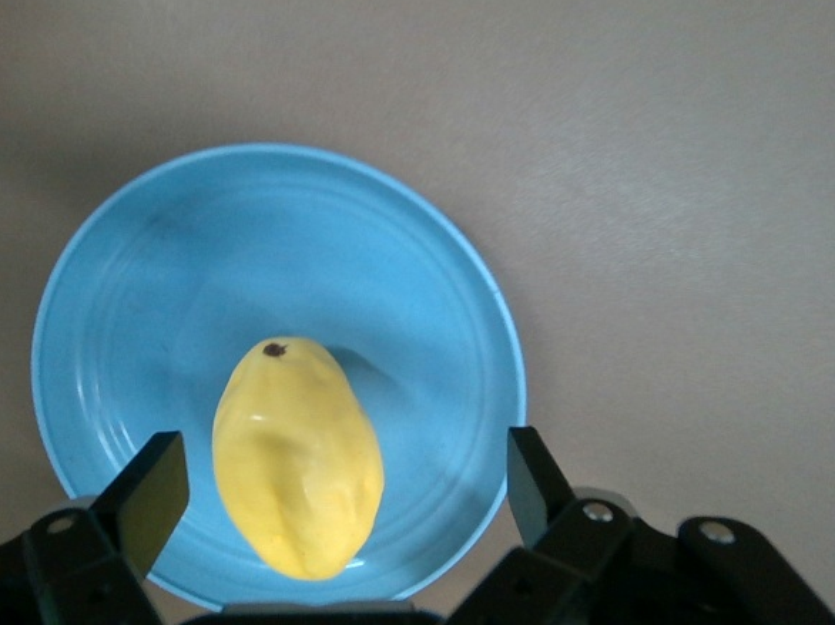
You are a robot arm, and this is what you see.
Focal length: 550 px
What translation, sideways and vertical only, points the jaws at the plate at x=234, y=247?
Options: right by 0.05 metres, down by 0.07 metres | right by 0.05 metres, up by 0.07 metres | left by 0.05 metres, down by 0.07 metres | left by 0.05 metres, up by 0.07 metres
left by 0.05 metres, up by 0.07 metres
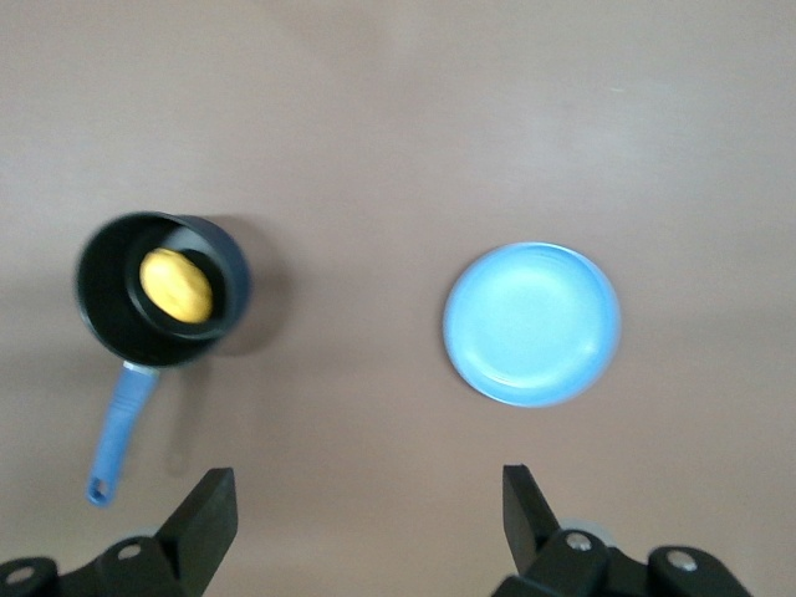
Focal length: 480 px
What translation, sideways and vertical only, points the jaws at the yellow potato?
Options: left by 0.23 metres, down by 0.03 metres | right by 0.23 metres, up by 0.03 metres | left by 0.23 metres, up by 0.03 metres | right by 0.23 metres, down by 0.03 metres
left by 0.23 metres, up by 0.03 metres
